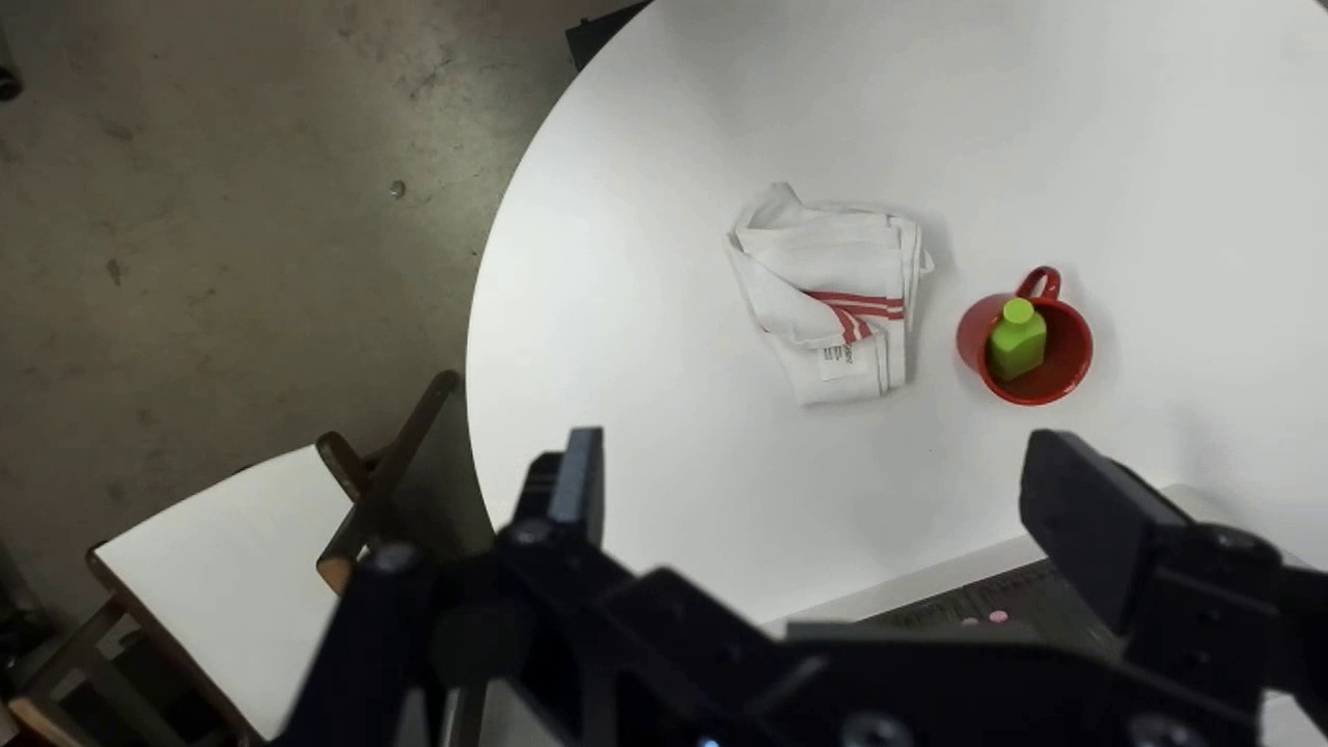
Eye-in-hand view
Does a 30 cm opening suffice to grasp the white towel near (832, 260) across its width?
a: No
b: Yes
b

What's the z-distance of the red mug near (1049, 382) from the camera?
a: 15.1 cm
b: 64.1 cm
c: 31.1 cm
b

